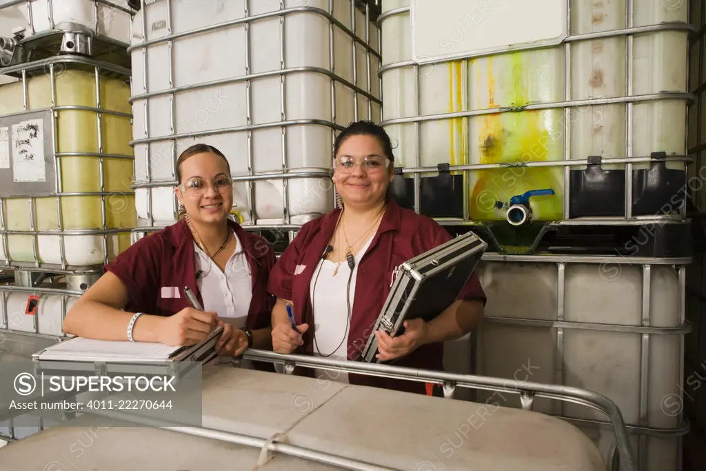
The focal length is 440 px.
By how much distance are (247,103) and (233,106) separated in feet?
0.29

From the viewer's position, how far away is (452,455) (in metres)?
0.68

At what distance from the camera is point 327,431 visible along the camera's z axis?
2.47 feet

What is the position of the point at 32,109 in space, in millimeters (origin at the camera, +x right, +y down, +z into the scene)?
(-1941, -765, 2650)

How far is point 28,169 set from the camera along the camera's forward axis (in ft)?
8.68

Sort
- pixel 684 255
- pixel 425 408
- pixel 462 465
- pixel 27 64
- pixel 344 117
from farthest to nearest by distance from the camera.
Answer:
pixel 27 64 → pixel 344 117 → pixel 684 255 → pixel 425 408 → pixel 462 465

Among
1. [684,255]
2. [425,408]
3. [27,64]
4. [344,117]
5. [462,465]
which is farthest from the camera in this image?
[27,64]

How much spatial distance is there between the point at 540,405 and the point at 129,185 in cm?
267

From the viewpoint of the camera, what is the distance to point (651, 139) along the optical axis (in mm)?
1430

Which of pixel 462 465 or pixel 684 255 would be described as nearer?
pixel 462 465

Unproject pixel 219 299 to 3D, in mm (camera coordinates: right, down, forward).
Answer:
(-455, 219, 1490)

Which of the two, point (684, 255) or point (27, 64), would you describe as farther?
point (27, 64)

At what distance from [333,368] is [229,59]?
1.58 m

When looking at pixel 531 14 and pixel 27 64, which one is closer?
pixel 531 14

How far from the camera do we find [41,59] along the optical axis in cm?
271

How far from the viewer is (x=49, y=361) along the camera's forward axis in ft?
3.23

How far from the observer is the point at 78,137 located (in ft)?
8.48

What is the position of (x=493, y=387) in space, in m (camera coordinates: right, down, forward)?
(0.28, 0.30, 0.88)

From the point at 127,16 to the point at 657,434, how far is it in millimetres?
3434

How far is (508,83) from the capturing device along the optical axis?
1552mm

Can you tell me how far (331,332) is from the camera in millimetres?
1360

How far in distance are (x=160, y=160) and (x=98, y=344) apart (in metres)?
1.33

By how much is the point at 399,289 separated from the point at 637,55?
1175 mm
